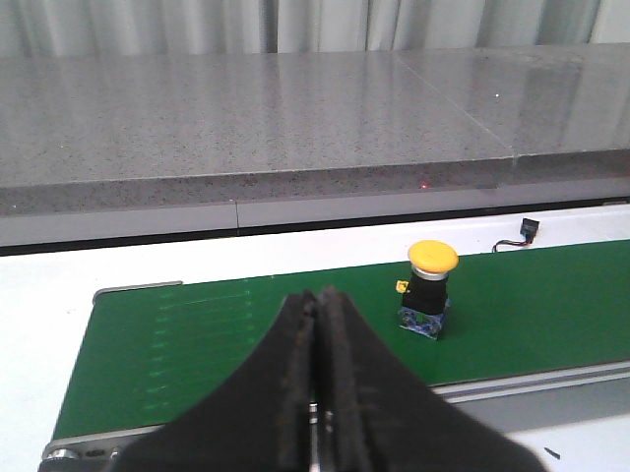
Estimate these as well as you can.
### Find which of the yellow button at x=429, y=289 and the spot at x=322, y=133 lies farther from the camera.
The spot at x=322, y=133

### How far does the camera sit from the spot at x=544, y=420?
413 millimetres

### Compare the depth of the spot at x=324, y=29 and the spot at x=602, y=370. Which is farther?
The spot at x=324, y=29

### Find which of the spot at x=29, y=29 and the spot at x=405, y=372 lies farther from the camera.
The spot at x=29, y=29

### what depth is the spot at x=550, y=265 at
480 millimetres

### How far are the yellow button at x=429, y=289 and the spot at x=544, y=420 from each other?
160 millimetres

